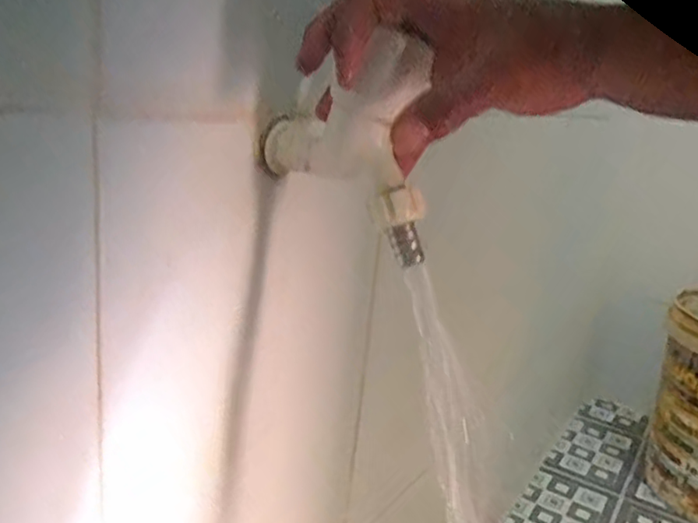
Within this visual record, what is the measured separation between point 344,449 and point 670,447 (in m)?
0.835

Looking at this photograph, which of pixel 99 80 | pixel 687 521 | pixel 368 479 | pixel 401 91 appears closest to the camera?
pixel 99 80

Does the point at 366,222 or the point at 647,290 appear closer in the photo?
the point at 366,222

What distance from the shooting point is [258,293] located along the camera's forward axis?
38.3 centimetres

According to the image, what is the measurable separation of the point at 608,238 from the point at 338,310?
0.969 metres

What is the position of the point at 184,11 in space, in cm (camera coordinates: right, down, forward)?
(-7.8, -11.9, 29.5)

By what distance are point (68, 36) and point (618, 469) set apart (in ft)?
4.239

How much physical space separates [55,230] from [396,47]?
21.6 centimetres

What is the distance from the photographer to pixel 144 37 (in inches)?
11.05

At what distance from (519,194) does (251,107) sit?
0.888 meters

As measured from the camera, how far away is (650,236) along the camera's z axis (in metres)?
1.324

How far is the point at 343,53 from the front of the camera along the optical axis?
0.924ft

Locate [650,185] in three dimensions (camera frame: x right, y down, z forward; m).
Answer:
(0.623, -0.157, 1.287)

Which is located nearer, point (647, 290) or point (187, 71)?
point (187, 71)

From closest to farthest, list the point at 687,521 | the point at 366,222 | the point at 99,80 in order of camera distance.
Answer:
the point at 99,80
the point at 366,222
the point at 687,521

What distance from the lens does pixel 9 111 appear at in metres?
0.229

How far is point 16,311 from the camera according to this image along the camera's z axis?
1.217ft

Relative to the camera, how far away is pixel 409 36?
0.289m

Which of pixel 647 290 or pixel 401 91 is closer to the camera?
pixel 401 91

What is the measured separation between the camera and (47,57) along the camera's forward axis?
0.212m

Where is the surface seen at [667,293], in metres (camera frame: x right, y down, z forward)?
(0.703, 0.071, 1.377)

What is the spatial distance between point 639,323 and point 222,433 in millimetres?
1218

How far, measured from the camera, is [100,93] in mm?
269
